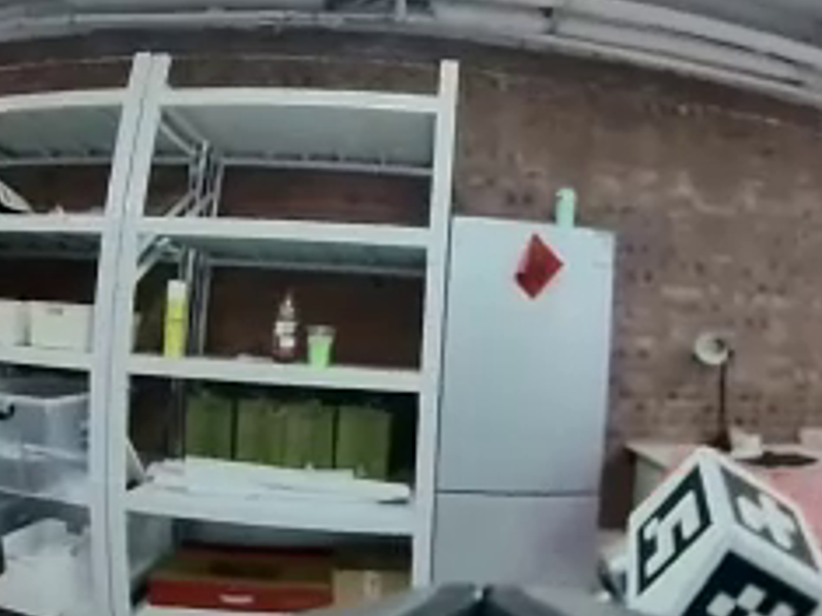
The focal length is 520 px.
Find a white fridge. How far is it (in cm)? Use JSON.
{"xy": [529, 358], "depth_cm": 163.5}
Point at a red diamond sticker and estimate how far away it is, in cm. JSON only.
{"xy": [543, 264], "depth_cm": 165.2}
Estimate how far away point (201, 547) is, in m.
1.915
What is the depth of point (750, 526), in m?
0.189
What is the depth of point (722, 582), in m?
0.182
